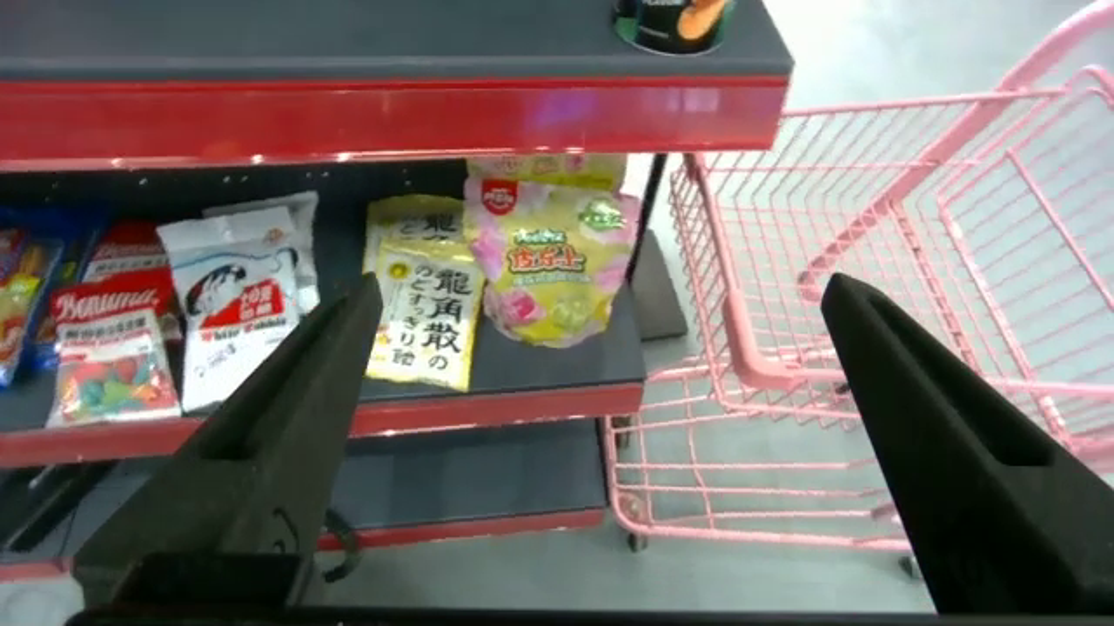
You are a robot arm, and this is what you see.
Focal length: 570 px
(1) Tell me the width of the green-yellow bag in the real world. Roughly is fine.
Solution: Roughly 0.16 metres.
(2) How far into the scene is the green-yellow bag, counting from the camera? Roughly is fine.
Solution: Roughly 0.58 metres.
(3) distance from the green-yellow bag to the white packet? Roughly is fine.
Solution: Roughly 0.37 metres.
